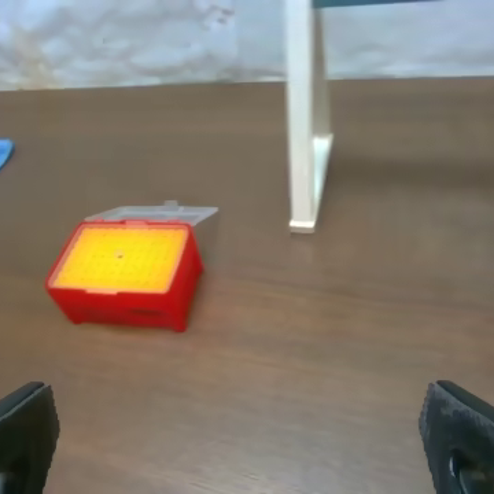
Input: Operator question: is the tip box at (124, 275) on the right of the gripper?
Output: no
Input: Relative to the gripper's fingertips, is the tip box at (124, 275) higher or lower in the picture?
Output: higher
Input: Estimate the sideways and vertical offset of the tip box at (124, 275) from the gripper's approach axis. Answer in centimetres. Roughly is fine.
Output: 11 centimetres to the left, then 13 centimetres down
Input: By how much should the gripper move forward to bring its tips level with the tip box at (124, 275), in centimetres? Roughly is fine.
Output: about 27 centimetres
